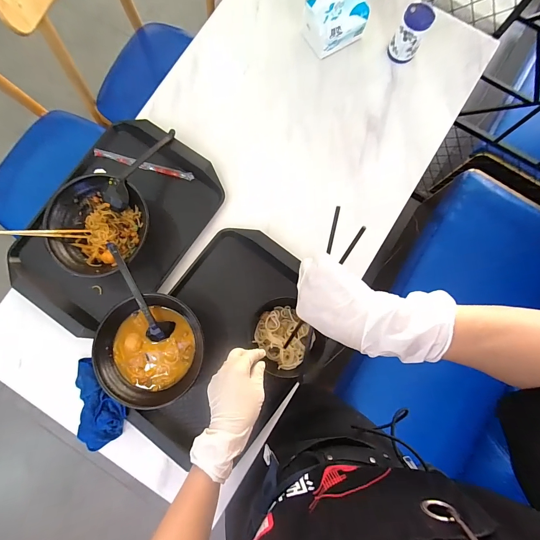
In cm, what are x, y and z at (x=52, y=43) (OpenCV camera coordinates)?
(-59.9, -61.7, 76.6)

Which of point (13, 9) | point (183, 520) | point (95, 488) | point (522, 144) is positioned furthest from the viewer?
point (95, 488)

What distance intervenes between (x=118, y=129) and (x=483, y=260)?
1.138m

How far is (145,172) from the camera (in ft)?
1.925

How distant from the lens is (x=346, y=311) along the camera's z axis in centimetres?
28.2

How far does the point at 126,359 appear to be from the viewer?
19.48 inches

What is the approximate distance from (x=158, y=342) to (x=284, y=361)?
232mm

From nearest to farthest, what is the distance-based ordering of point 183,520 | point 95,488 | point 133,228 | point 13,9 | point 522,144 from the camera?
point 183,520 → point 133,228 → point 13,9 → point 522,144 → point 95,488

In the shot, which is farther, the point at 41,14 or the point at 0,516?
the point at 0,516

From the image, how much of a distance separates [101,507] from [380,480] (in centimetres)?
154.4

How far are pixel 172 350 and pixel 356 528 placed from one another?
0.379m

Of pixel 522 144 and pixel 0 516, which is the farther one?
pixel 0 516

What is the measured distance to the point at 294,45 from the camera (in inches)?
26.57

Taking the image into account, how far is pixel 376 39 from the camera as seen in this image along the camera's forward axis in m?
0.660

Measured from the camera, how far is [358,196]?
1.956 feet

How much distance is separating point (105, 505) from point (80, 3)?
2.368 m

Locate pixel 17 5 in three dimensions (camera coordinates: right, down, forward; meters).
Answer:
(-0.577, -0.600, 0.636)

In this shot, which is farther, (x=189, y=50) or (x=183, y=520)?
(x=189, y=50)

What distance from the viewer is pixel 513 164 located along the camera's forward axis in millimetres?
948

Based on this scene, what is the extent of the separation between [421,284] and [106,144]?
961 millimetres

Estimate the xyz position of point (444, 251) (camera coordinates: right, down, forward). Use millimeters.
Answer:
(566, -57, 956)

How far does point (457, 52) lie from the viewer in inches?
26.52

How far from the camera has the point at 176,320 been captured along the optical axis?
1.704ft
